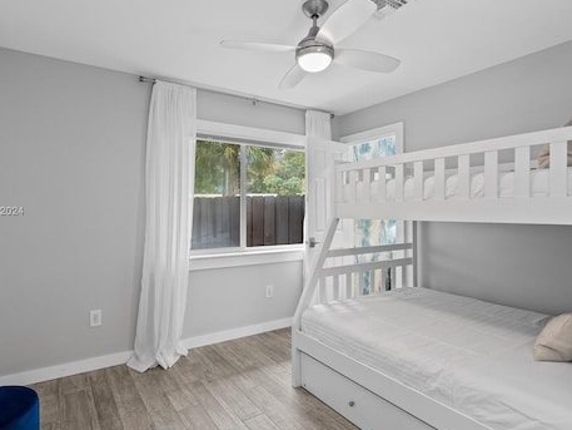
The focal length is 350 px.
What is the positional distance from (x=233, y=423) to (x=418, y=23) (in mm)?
2724

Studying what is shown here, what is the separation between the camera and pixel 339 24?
5.70ft

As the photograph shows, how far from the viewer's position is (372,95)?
364 cm

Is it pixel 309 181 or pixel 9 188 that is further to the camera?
pixel 309 181

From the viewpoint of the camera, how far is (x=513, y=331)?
2.21m

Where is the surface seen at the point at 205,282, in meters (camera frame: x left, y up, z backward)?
(0.79, -0.66, -3.39)

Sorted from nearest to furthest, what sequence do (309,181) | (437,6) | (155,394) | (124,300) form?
(437,6) → (155,394) → (124,300) → (309,181)

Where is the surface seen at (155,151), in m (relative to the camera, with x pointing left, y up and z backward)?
(1.13, 0.55, -2.98)

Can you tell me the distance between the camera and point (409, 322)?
2.33 metres

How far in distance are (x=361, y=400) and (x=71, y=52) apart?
3.08m

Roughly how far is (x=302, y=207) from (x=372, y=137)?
3.62 feet

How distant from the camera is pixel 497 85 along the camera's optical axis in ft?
9.64

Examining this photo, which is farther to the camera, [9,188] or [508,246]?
[508,246]

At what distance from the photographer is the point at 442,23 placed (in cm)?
227

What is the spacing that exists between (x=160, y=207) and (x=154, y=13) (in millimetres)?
1503

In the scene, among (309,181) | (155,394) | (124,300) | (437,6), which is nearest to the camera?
(437,6)

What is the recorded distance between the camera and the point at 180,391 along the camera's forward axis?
251 centimetres

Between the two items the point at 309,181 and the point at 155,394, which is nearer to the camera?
the point at 155,394

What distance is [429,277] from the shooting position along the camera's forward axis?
3436mm

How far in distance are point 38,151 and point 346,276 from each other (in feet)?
8.77

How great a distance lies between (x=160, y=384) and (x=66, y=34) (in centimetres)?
255

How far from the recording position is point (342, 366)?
2217mm

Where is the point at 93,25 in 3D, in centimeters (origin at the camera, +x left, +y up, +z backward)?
(123, 120, -216)
